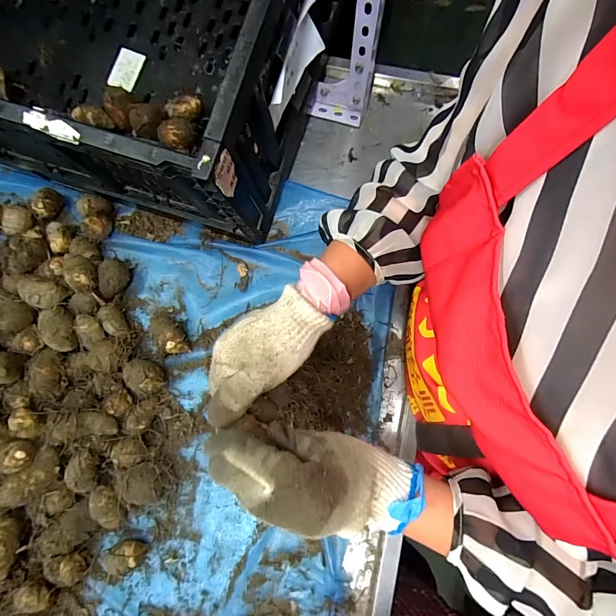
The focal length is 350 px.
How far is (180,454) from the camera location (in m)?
0.441

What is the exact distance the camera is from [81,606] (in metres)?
0.409

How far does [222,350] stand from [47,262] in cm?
32.9

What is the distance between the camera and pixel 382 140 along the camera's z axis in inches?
20.66

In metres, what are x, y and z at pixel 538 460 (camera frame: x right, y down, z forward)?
(0.135, 0.090, 0.206)

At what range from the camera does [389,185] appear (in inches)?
12.73

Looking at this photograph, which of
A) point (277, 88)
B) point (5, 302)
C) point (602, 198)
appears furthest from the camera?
point (5, 302)

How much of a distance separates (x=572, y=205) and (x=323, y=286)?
175 mm

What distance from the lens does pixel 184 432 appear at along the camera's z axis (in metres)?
0.435

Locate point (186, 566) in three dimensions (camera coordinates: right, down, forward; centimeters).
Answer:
(-14.5, 31.0, 41.8)

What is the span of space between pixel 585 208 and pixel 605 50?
0.211ft

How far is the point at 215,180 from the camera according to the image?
288 mm

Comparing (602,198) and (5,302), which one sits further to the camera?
(5,302)

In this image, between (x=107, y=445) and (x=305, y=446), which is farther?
(x=107, y=445)

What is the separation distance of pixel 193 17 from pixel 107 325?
18.05 inches

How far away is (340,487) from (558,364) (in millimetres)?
166

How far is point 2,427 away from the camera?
39.8 cm

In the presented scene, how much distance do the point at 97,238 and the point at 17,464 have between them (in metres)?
0.287

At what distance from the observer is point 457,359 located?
9.77 inches

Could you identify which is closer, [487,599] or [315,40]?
[487,599]

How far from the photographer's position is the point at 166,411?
0.443 m

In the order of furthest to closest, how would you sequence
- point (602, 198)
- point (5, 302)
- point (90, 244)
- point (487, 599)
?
point (90, 244)
point (5, 302)
point (487, 599)
point (602, 198)

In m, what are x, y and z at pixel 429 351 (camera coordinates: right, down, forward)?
(0.121, 0.043, 0.348)
